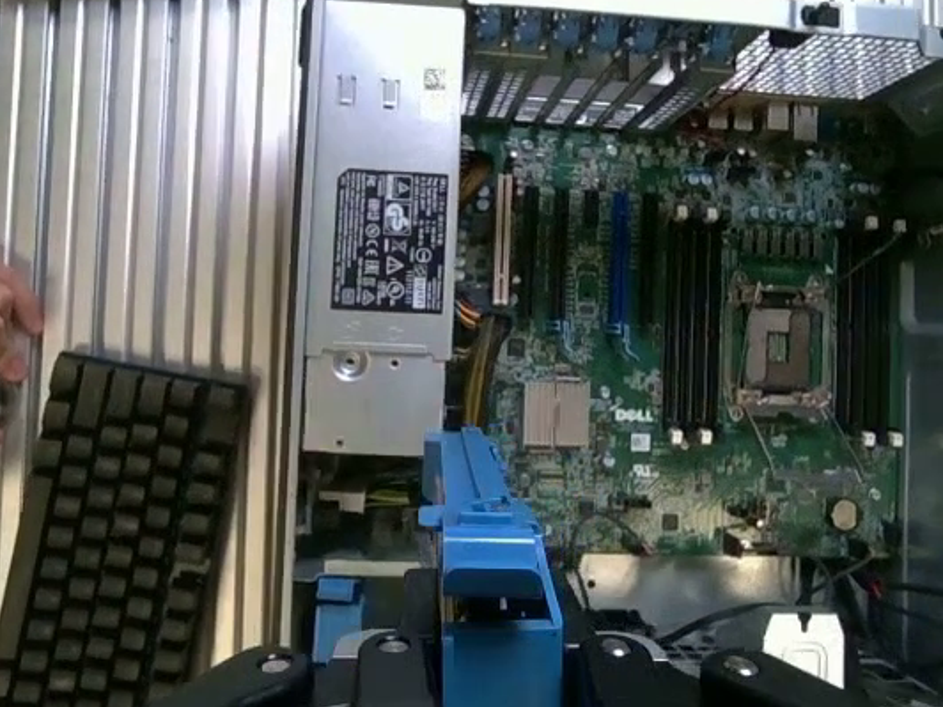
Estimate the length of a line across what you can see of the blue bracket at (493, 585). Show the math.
Actual size ≈ 1.7 cm
Edges: (441, 592), (550, 578)
Size in the image = sqrt((550 - 441)^2 + (592 - 578)^2) = 110 px
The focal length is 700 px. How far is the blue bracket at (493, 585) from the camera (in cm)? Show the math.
Depth = focal length * actual size / size in the image = 700 * 1.7 / 110 = 10.8 cm
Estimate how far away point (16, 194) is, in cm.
47.1
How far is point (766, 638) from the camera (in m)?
0.391
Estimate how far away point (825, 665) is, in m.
0.391
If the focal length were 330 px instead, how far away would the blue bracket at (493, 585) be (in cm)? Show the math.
Depth = focal length * actual size / size in the image = 330 * 1.7 / 110 = 5.1 cm
